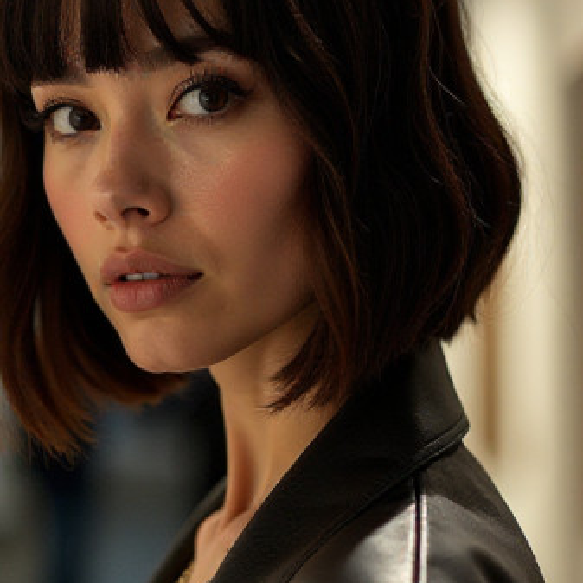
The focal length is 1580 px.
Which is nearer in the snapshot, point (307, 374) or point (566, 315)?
point (307, 374)

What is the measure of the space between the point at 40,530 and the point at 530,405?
5222 millimetres

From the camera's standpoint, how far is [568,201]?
5.92 meters

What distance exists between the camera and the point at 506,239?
45.6 inches

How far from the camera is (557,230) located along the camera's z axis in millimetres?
5960

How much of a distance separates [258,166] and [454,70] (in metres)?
0.17

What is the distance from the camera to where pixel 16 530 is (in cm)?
1115

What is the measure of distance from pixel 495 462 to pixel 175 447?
732 centimetres

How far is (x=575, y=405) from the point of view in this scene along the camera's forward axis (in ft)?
19.4

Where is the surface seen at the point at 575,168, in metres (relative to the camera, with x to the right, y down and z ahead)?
(1.06, -0.46, 5.97)

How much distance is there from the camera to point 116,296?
1.09 metres

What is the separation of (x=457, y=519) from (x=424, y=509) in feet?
0.07

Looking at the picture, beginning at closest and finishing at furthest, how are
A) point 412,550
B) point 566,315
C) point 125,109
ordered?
1. point 412,550
2. point 125,109
3. point 566,315

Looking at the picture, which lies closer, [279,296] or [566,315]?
[279,296]

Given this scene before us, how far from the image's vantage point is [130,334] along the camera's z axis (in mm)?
1098

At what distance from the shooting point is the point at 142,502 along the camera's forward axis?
1347 cm

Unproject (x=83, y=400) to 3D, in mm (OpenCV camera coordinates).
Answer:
(-196, 103, 1484)

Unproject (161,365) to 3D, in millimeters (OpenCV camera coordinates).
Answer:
(-91, 52, 1096)

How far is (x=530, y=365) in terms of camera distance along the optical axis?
6.78 m

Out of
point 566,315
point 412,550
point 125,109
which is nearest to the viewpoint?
point 412,550

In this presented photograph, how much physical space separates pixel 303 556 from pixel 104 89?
1.13ft

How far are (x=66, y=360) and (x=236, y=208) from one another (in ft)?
1.33

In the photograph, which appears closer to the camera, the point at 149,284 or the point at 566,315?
the point at 149,284
